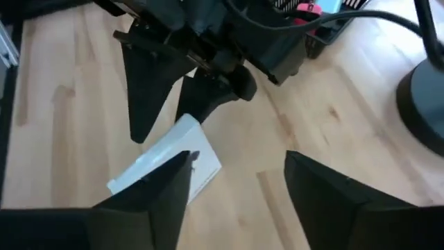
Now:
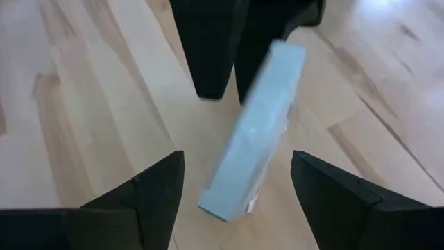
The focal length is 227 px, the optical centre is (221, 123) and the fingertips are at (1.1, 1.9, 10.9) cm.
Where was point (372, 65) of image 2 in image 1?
[302, 133]
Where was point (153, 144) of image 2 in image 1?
[129, 154]
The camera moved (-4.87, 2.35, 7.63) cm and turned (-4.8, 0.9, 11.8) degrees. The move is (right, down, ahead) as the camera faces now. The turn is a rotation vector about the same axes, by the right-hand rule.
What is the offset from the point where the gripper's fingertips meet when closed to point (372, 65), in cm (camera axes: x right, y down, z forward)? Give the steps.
In image 1: (302, 133)
Lens distortion: small
Corrected for the turn = (302, 133) rotated by (4.8, -0.9, -11.8) degrees = (297, 98)
Shift in x = 297 − 372 = -75 px
Pixels from centre = 297 − 221 = 76 px
Depth = (focal length × move right − pixels from centre × move ahead) ÷ shift = (227 × (-4.87) − 76 × 7.63) ÷ (-75) = (-1105.49 − 579.88) ÷ (-75) = -1685.37 ÷ (-75) = 22.5 cm
Right of the camera ≈ 15.3 cm
Down from the camera ≈ -5.8 cm
Offset = (right, down, depth) − fingertips = (15.3, -5.8, 22.5) − (1.1, 1.9, 10.9) = (14.2, -7.7, 11.6) cm
Would the fingertips close on that exact spot? no
